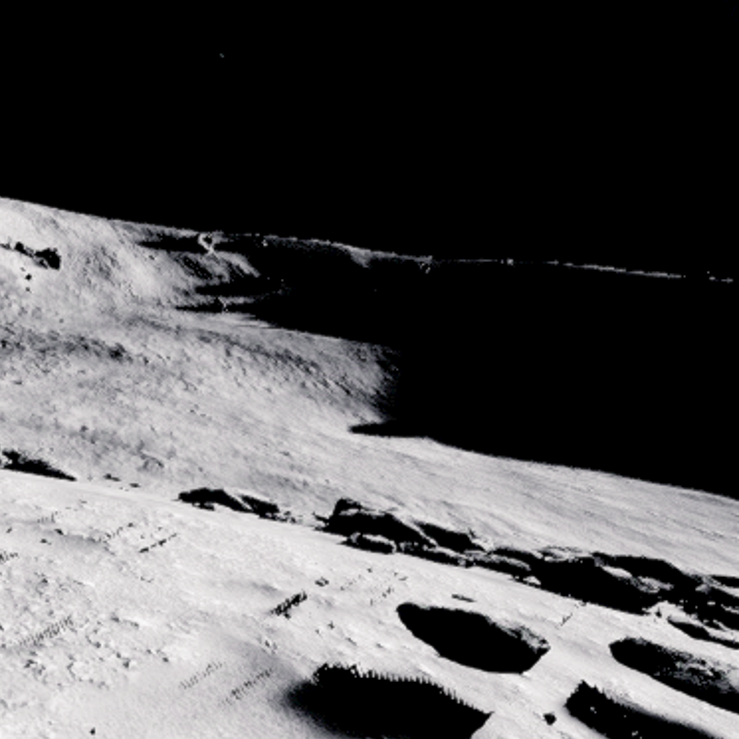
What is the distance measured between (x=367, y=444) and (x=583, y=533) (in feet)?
76.6

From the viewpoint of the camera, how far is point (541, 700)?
3.35m

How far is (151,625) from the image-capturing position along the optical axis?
3206mm

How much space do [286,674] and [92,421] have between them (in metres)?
41.6

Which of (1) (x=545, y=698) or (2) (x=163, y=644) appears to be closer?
(2) (x=163, y=644)

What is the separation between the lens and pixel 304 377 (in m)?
74.6

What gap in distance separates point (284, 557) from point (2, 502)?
7.34 ft

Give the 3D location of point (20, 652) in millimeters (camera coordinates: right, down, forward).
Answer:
(-1442, 1180, 2638)

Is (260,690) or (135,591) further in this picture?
(135,591)

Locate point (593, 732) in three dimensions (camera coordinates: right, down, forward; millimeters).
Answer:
(1106, 1797, 3100)

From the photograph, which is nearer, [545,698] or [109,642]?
[109,642]

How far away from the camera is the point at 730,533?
4012cm

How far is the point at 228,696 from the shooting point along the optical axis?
8.64 ft

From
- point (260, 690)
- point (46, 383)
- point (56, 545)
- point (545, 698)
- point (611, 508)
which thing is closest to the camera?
point (260, 690)

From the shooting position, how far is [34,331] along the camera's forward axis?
6913 centimetres

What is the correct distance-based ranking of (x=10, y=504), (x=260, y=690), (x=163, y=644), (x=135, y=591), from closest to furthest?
(x=260, y=690) < (x=163, y=644) < (x=135, y=591) < (x=10, y=504)

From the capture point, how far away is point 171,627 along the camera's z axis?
323 cm

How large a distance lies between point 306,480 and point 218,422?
47.2ft

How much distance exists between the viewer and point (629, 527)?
123ft

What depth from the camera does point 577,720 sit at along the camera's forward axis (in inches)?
126

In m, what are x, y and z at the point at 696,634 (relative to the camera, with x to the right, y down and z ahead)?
(2.49, 2.03, 4.77)

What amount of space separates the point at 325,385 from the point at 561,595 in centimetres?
6770

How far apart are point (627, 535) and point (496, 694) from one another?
118 feet
